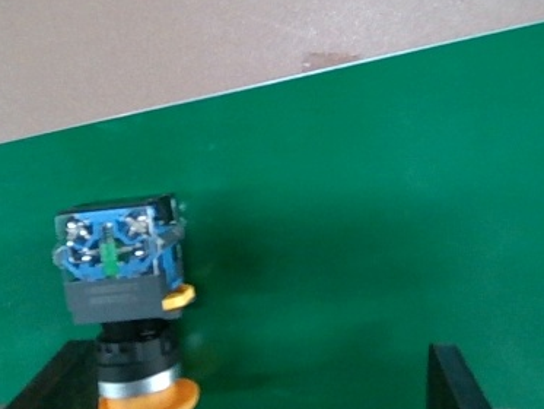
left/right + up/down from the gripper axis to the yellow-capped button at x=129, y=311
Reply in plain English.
In its own frame, the gripper should go toward the yellow-capped button at x=129, y=311 by 1.7 inches left and 0.3 inches up.
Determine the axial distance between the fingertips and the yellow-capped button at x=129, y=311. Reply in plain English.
The approach depth from the fingertips to the yellow-capped button at x=129, y=311 is about 0.5 inches.
